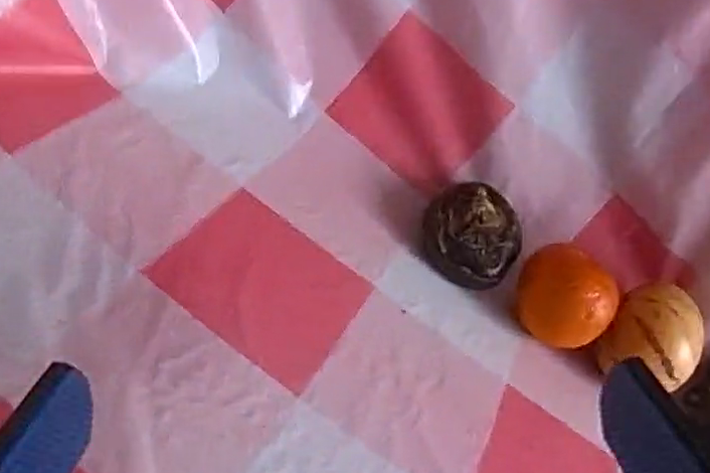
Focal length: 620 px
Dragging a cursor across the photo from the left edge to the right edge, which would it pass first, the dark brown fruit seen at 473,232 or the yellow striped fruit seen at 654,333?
the dark brown fruit
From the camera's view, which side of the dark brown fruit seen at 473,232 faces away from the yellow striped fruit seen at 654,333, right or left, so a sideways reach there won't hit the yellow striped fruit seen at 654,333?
left
